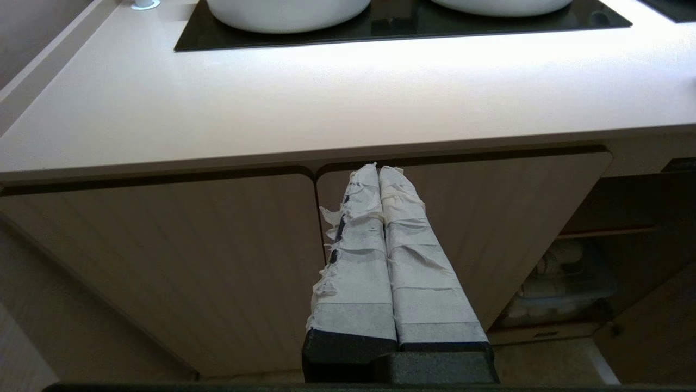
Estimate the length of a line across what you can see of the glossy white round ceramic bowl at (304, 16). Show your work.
Real size ≈ 26.6 cm
Edge pixels: (215, 16), (354, 16)
Apparent size = 354 - 215 = 139 px
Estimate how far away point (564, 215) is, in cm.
58.8
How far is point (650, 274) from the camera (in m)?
0.925
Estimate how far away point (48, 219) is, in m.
0.506
